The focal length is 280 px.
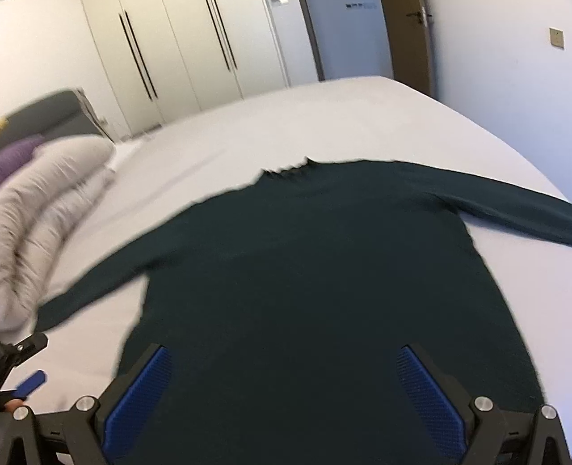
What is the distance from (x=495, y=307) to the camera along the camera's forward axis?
21.9cm

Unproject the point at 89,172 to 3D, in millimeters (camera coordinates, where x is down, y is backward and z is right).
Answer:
(-255, -849, -755)

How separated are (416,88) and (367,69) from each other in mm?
1079

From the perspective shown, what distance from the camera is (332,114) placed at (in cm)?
79.9

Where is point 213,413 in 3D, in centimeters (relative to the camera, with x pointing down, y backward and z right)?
(17.4, -21.7, -7.1)

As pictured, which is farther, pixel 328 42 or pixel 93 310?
pixel 328 42

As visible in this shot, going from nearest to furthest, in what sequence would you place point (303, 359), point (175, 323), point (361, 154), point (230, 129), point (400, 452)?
point (400, 452) < point (303, 359) < point (175, 323) < point (361, 154) < point (230, 129)

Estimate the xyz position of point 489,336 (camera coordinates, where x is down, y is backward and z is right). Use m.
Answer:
(0.095, -0.200, 0.200)

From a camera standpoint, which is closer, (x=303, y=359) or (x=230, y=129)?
(x=303, y=359)

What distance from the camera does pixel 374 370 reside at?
216mm

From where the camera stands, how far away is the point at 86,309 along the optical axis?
1.323 feet

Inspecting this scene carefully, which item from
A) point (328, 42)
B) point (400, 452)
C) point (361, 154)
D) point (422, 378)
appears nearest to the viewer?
point (422, 378)

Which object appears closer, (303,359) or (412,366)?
(412,366)

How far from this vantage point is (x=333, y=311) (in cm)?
27.6

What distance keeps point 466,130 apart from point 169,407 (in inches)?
30.39

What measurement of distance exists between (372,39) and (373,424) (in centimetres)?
380.9

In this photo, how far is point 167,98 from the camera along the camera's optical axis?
2.235 m

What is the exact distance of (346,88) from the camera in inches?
41.48

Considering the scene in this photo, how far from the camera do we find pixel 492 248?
0.895 feet

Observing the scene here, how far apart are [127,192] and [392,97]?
37.75 inches

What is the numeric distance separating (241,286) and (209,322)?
2.41 inches

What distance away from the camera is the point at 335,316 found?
0.892ft

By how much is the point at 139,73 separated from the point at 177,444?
9.236 feet
